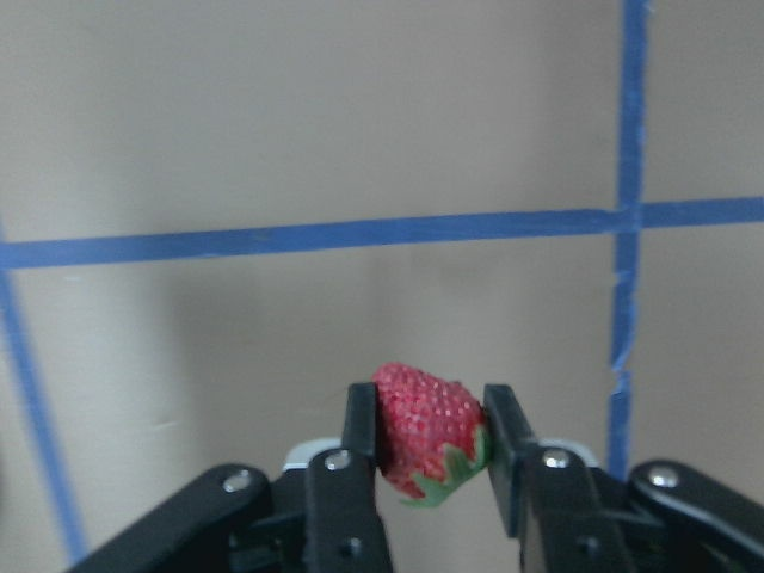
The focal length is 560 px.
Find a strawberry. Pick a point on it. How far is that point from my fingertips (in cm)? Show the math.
Where the fingertips would meet: pixel (431, 420), depth ≈ 15.9 cm
Strawberry: pixel (433, 444), depth ≈ 14.1 cm
Ahead = object depth − fingertip depth = 14.1 − 15.9 = -1.8 cm
Right of the fingertips ≈ -0.1 cm
Down from the fingertips ≈ 0.2 cm
Straight-line distance = √(ahead² + right² + down²) = √((-1.8)² + (-0.1)² + 0.2²) = 1.8 cm
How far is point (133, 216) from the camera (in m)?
0.20
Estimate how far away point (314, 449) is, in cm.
12.2
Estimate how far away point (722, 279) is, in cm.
22.0
